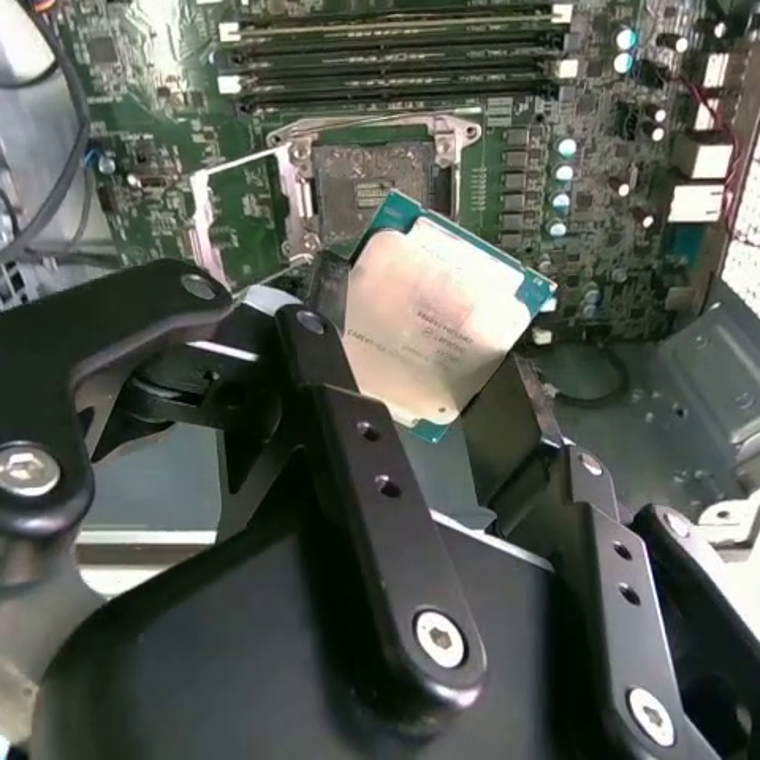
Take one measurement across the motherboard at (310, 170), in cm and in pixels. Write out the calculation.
Actual span: about 28.3 cm
Endpoints: (95, 170), (668, 170)
Apparent span = 668 - 95 = 573 px
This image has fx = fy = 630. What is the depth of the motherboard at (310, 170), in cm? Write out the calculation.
Distance from the camera = focal length * actual span / apparent span = 630 * 28.3 / 573 = 31.1 cm
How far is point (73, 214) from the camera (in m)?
0.345
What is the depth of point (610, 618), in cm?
7.7
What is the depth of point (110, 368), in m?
0.082
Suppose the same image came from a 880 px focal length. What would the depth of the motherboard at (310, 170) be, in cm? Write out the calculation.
Distance from the camera = focal length * actual span / apparent span = 880 * 28.3 / 573 = 43.5 cm
